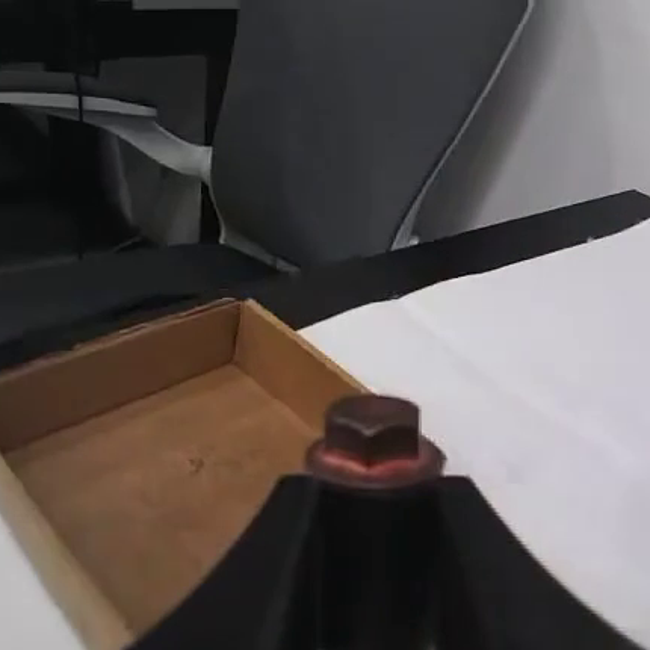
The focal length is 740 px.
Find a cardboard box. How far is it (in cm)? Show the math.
Pixel: (127, 452)
Endpoints: (17, 536), (304, 340)
Apparent span = sqrt((304 - 17)^2 + (536 - 340)^2) = 348 px
Physical span ≈ 15.8 cm
Distance = focal length * physical span / apparent span = 740 * 15.8 / 348 = 33.6 cm
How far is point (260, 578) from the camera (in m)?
0.09
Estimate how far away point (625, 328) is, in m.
0.52
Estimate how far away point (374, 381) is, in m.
0.43
